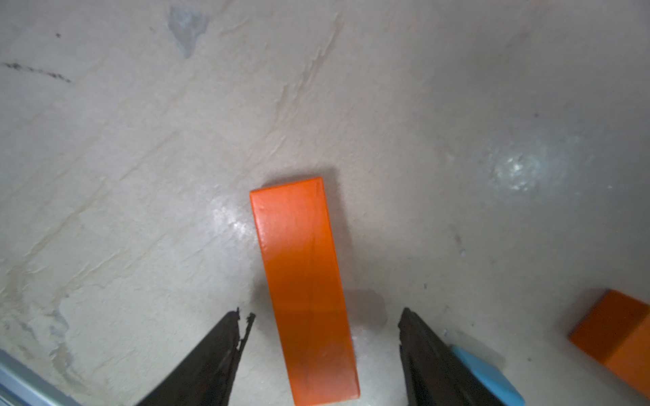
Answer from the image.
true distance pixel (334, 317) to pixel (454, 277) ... 2 in
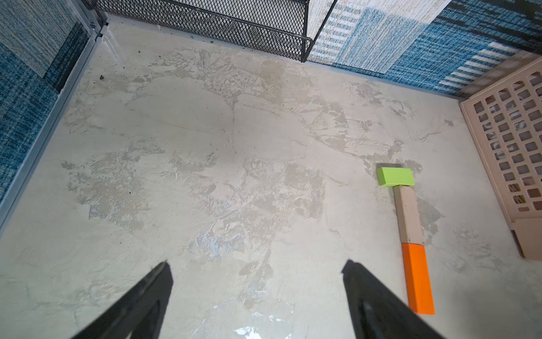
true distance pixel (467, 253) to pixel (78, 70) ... 28 in
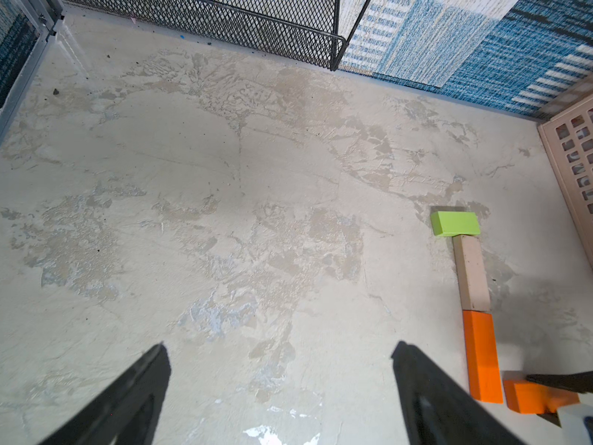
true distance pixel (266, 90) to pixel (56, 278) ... 12 in
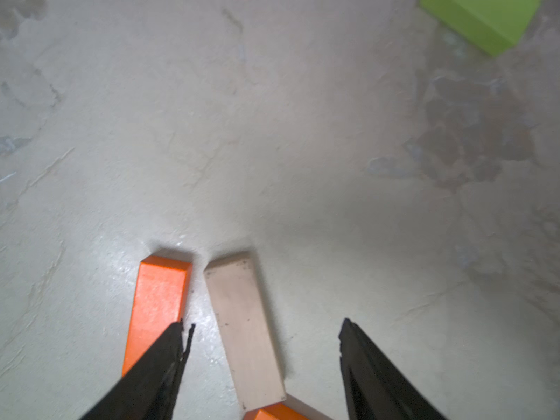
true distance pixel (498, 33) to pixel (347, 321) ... 7 in
